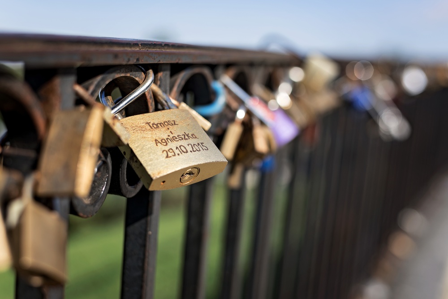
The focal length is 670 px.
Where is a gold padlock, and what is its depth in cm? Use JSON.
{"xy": [168, 144], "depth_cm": 36.7}
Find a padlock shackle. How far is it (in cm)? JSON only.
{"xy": [135, 93], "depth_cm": 37.3}
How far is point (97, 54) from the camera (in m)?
0.333
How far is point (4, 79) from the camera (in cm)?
29.5
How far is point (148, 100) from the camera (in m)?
0.396
